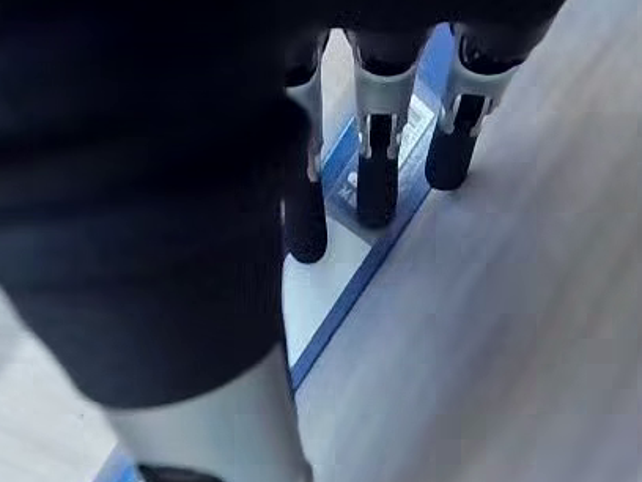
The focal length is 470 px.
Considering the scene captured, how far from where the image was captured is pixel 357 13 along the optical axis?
0.073 meters

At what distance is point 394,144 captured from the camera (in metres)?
0.162

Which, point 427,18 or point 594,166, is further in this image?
point 594,166

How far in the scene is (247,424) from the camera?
0.210 feet

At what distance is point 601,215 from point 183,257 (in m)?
0.088

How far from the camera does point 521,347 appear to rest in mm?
100

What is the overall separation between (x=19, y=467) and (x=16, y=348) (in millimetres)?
88

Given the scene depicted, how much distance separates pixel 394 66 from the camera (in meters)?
0.136

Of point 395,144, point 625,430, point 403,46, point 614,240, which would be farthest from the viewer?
point 395,144

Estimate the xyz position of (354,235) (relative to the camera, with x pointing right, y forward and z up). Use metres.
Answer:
(0.013, 0.197, 0.002)

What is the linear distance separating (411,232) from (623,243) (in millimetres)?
84

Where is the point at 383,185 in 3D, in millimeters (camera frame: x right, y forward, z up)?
(21, 168, 19)

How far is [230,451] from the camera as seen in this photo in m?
0.063

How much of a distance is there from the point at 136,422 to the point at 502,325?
0.082 metres

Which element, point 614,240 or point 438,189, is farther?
point 438,189

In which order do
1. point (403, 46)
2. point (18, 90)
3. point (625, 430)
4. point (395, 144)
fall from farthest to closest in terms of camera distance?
point (395, 144) → point (403, 46) → point (625, 430) → point (18, 90)

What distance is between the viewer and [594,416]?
79 millimetres

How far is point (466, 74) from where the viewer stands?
141 mm

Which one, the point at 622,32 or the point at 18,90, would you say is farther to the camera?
the point at 622,32

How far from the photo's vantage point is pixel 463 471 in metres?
0.093

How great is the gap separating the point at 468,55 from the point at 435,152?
1.18 inches

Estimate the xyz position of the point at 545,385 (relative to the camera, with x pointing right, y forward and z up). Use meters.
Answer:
(0.043, 0.089, -0.028)

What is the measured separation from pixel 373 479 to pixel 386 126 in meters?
0.108
